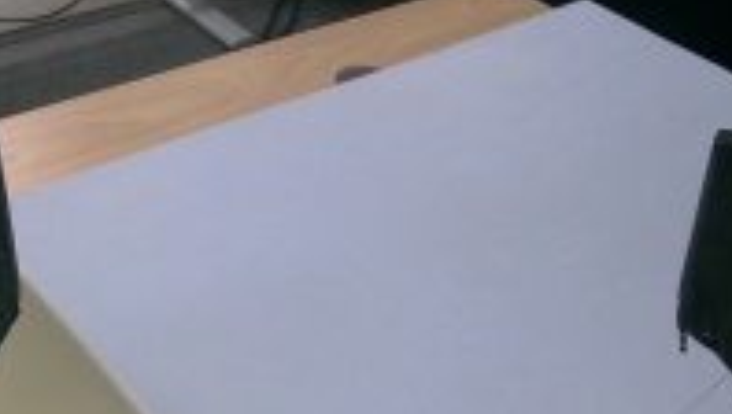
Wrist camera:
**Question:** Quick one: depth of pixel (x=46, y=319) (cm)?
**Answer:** Depth: 17.7 cm.

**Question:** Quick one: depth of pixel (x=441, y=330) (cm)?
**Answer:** Depth: 39.2 cm.

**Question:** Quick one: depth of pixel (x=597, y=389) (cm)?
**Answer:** Depth: 38.0 cm.

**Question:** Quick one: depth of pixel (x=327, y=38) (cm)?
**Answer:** Depth: 65.9 cm.

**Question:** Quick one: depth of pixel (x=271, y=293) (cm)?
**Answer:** Depth: 39.1 cm.

